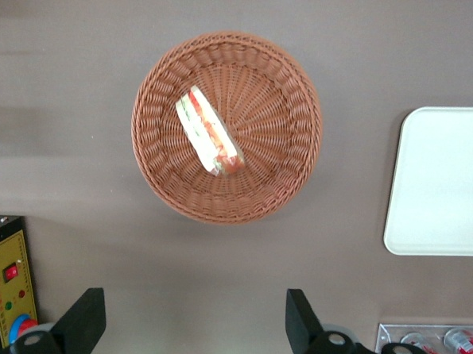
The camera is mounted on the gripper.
Where is the reddish-brown wicker basket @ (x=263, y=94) left-right relative to the gripper fingers, and how far? No need to be exact.
83 millimeters to the right
Tell me the up/down offset of the reddish-brown wicker basket relative to the end effector's line of sight in the wrist image. No need to be exact.
155 millimeters up
Determine if the end effector, advanced 880 millimeters along its pointing direction, would still be short of the reddish-brown wicker basket. True or false?
False
